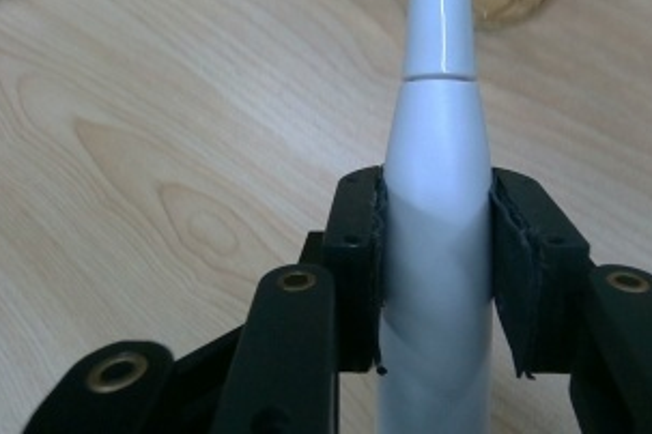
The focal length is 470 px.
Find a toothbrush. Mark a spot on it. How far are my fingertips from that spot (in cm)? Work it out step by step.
Where the fingertips would meet: at (431, 203), depth ≈ 11.2 cm
Toothbrush: at (435, 325), depth ≈ 9.1 cm
Ahead = object depth − fingertip depth = 9.1 − 11.2 = -2.1 cm
Right of the fingertips ≈ -0.1 cm
Down from the fingertips ≈ 2.3 cm
Straight-line distance = √(ahead² + right² + down²) = √((-2.1)² + (-0.1)² + 2.3²) = 3.1 cm
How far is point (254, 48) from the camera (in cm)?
21.1
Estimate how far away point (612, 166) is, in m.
0.176
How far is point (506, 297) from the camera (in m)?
0.087
